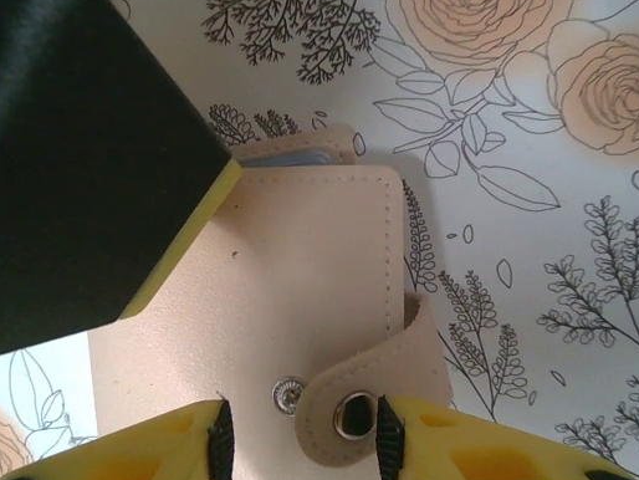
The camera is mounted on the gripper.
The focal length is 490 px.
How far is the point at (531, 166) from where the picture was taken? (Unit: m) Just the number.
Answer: 0.117
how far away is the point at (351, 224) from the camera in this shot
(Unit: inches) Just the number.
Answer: 4.3
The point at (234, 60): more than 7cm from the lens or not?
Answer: yes
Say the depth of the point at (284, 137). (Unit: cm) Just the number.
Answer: 12.1
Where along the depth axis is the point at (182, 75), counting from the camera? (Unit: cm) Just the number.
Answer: 12.3
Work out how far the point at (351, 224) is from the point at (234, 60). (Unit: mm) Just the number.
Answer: 52
